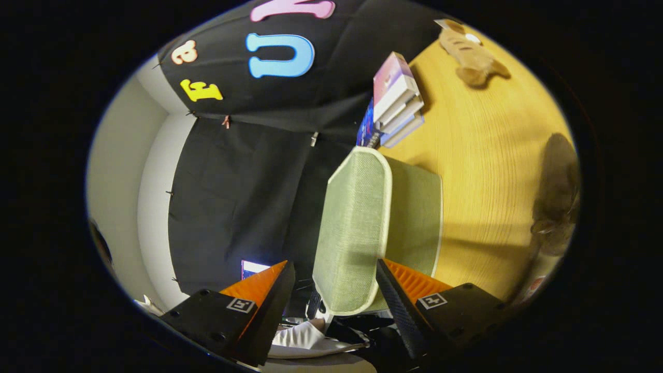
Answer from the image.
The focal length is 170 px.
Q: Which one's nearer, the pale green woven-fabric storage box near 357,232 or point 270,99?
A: That's the pale green woven-fabric storage box near 357,232.
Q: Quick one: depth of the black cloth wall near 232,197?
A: 103 cm or so.
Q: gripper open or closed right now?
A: It's open, with a clear gap between the two fingers.
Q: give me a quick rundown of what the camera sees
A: A fisheye view with two orange-and-black gripper fingers at the bottom, reaching toward a pale green fabric box on the edge of a wood-grain surface. A few books or boxes and a tan object sit further along the surface. Black cloth with colourful letters on it fills much of the left side.
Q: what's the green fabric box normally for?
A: It's normally used for storing small things.
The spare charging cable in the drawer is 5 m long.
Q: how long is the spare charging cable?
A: 5 m
